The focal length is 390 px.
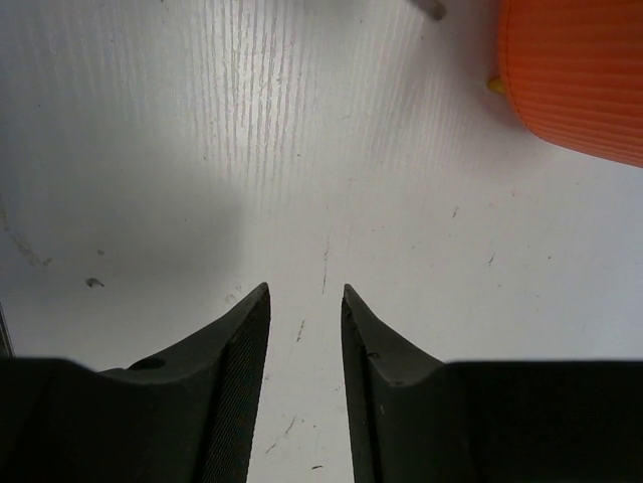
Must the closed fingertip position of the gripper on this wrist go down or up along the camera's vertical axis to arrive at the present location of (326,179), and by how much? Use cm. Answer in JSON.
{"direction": "up", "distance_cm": 5.2}

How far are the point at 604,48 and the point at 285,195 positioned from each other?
0.484 ft

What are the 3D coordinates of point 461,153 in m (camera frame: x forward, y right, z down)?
(0.239, 0.085, -0.057)

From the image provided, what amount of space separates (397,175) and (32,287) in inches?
7.42

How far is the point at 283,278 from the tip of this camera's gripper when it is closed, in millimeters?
75

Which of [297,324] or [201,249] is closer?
[201,249]

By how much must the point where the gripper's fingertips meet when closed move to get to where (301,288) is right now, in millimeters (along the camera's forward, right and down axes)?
(81, -5, 7)

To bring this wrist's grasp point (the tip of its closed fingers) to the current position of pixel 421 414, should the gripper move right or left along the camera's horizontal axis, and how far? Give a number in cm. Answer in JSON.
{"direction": "right", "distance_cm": 1.7}

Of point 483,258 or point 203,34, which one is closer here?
point 203,34

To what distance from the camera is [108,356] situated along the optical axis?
19.8 cm

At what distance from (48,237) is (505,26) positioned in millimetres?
232

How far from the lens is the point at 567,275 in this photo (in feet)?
1.134

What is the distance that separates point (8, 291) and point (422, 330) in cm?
24.8

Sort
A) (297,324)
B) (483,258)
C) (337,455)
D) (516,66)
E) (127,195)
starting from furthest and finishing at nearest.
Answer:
(337,455) > (483,258) > (297,324) > (516,66) > (127,195)

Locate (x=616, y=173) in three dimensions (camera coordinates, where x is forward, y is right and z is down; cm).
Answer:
(31.5, 23.8, -6.0)

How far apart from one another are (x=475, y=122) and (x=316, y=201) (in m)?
0.110

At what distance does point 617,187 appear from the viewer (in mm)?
323

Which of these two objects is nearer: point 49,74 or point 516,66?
point 49,74

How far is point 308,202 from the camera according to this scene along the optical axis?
210mm

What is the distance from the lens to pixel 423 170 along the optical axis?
0.232 meters

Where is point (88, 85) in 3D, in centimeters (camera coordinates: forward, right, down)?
(14.9, -8.9, -6.2)

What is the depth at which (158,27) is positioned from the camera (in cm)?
15.1

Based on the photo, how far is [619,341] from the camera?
0.451 m

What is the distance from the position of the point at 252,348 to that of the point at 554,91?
17.7 cm

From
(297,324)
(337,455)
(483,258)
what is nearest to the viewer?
(297,324)

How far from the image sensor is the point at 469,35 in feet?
0.685

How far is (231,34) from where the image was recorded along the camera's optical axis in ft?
0.533
